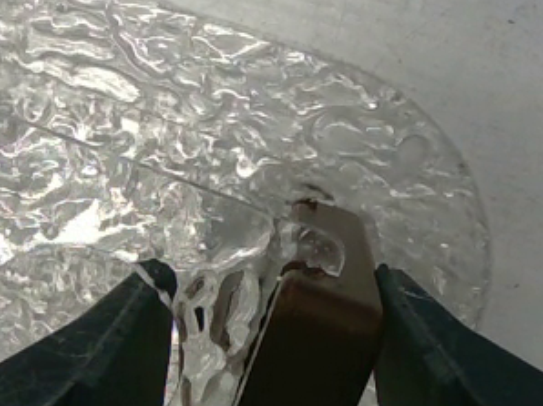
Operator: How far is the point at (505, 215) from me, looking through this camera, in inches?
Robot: about 7.6 inches
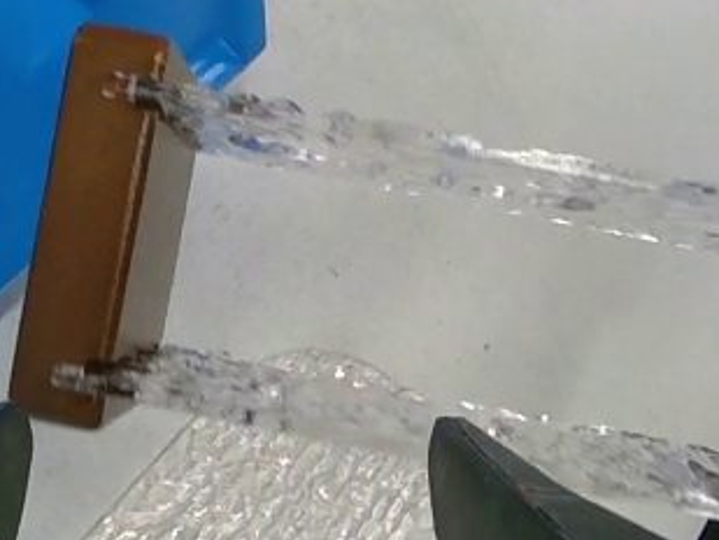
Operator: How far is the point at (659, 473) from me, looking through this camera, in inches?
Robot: about 7.3 inches
